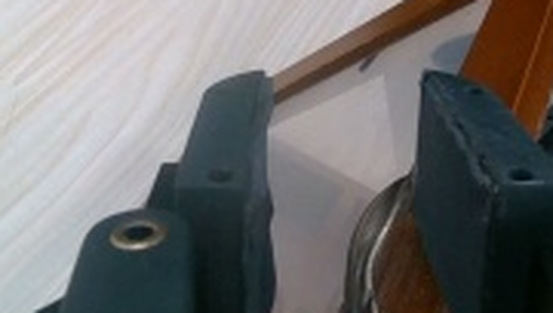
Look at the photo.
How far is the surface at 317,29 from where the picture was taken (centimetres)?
Around 46.5 centimetres.

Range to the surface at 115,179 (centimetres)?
36.1 centimetres, roughly.

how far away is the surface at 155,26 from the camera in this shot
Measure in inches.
Maybe 17.1 inches.

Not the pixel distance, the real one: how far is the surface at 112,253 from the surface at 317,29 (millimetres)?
Estimated: 410 millimetres.

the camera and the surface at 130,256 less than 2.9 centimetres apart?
no

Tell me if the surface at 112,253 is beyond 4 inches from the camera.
no

